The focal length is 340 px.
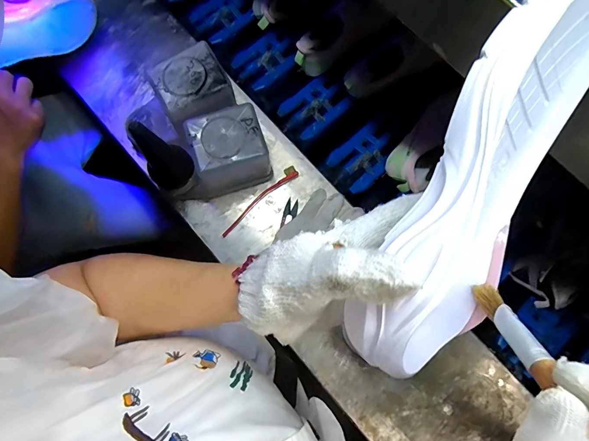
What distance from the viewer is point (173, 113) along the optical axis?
517 mm

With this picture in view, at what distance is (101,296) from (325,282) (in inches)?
8.45

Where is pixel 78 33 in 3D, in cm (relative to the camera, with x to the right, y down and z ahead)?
(-37.8, -32.7, 58.0)

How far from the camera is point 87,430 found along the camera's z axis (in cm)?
17.4

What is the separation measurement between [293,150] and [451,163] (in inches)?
17.52

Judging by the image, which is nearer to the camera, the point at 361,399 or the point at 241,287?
the point at 241,287

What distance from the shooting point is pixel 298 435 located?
26.4cm

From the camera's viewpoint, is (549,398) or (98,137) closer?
(549,398)

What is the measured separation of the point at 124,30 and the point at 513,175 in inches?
27.84

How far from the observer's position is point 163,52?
644 millimetres

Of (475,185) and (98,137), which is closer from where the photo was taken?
(475,185)

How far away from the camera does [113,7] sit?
2.109 ft

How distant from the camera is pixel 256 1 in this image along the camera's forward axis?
0.676 m

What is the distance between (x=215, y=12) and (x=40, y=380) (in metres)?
0.728

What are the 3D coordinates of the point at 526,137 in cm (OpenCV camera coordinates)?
(14.8, -5.3, 22.9)

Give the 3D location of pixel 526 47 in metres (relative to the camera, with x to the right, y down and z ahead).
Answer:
(0.109, -0.082, 0.169)

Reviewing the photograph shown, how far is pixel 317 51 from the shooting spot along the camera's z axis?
0.628m

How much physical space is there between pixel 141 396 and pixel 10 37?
572 millimetres

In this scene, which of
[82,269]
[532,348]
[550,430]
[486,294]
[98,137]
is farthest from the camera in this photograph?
[98,137]

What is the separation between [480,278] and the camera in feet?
0.723

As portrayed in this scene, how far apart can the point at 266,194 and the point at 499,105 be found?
0.449 meters

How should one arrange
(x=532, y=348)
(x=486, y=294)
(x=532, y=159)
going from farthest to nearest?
1. (x=532, y=159)
2. (x=486, y=294)
3. (x=532, y=348)

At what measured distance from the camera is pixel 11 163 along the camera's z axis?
0.468 metres
